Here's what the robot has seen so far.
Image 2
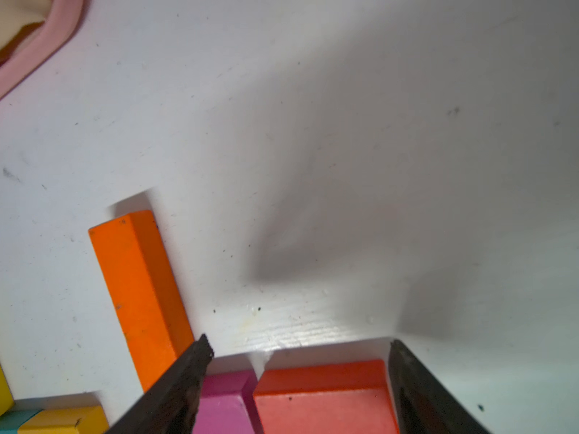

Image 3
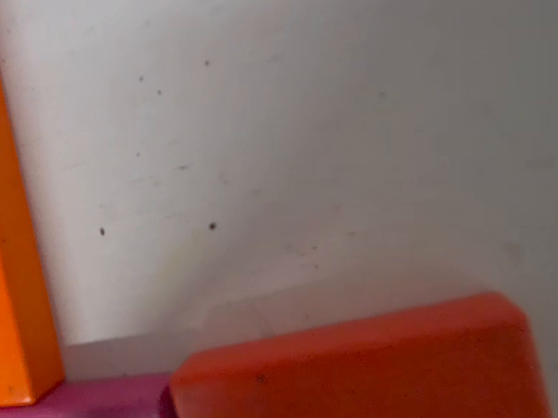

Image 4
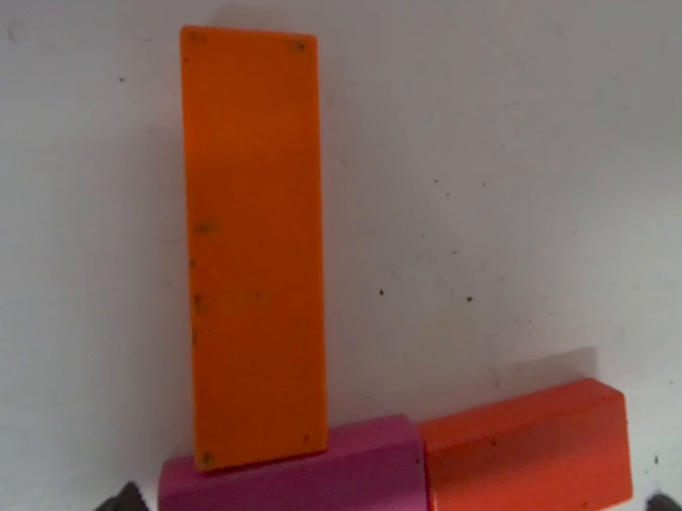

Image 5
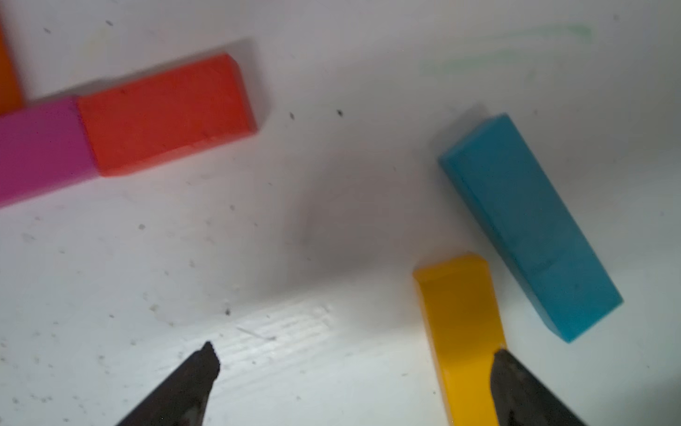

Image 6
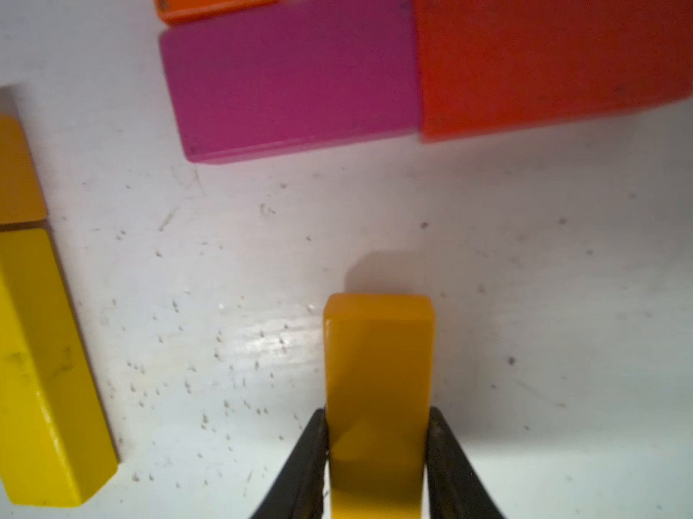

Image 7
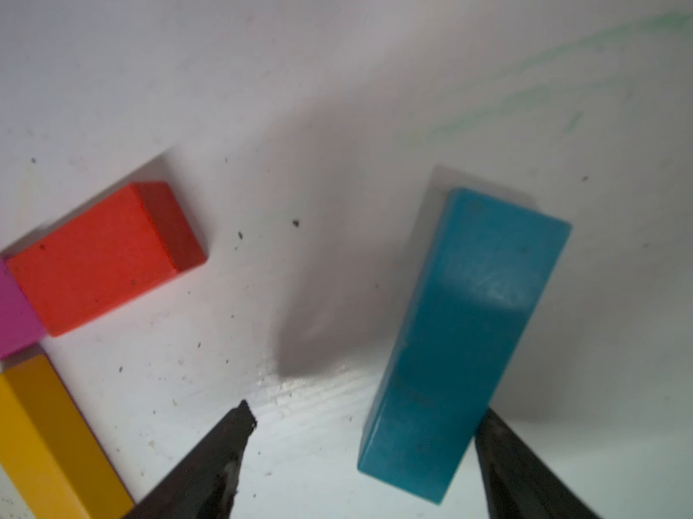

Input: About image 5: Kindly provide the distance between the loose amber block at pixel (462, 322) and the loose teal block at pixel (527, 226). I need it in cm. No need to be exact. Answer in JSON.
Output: {"answer_cm": 4}
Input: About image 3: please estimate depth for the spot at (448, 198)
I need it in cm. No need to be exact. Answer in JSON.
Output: {"answer_cm": 10}
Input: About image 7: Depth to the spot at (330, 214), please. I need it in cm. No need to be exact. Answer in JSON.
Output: {"answer_cm": 9}
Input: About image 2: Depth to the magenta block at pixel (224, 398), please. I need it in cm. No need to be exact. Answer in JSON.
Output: {"answer_cm": 12}
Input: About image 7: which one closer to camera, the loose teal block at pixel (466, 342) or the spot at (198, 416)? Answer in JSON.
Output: {"answer": "loose teal block at pixel (466, 342)"}
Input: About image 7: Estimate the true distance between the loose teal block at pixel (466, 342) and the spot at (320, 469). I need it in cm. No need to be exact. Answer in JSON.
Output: {"answer_cm": 8}
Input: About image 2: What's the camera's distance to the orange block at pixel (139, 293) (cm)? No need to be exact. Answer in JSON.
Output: {"answer_cm": 12}
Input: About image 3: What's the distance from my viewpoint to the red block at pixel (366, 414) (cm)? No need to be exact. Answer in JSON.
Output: {"answer_cm": 9}
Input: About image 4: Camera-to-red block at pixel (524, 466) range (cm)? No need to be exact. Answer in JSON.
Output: {"answer_cm": 13}
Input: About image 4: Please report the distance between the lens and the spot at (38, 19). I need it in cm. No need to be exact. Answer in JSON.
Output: {"answer_cm": 11}
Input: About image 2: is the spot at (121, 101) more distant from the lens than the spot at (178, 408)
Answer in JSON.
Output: {"answer": true}
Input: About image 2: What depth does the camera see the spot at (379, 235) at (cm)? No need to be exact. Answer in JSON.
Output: {"answer_cm": 10}
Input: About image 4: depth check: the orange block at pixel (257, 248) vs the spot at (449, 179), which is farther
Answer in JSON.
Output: {"answer": "spot at (449, 179)"}
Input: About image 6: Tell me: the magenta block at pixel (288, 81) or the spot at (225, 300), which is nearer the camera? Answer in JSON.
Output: {"answer": "magenta block at pixel (288, 81)"}
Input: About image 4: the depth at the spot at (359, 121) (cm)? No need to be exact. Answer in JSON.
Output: {"answer_cm": 13}
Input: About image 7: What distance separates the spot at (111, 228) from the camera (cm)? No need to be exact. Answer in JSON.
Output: {"answer_cm": 9}
